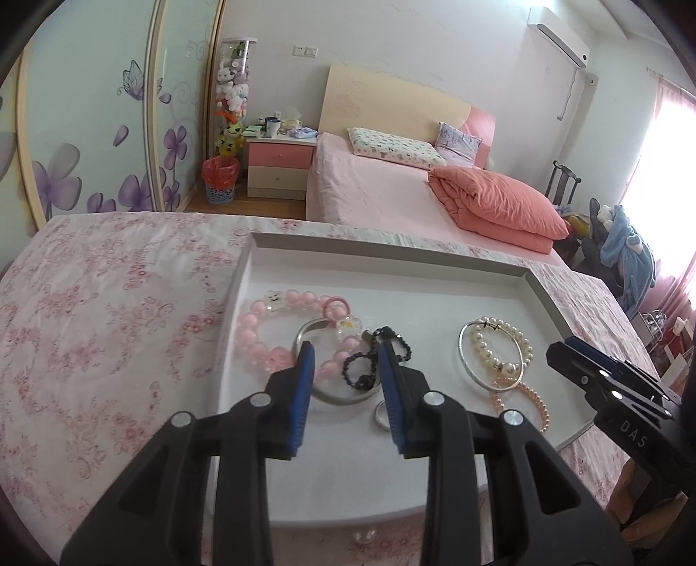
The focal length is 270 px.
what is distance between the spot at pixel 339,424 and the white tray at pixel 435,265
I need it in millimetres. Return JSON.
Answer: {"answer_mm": 180}
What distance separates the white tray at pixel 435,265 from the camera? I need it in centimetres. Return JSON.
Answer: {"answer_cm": 26.0}
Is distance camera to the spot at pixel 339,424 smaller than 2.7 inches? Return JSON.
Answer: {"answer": false}
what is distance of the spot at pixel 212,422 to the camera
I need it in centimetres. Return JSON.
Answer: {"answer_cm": 6.9}
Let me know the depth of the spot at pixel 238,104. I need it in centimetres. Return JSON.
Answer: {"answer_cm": 140.7}
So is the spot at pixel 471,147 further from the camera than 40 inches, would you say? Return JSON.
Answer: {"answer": true}
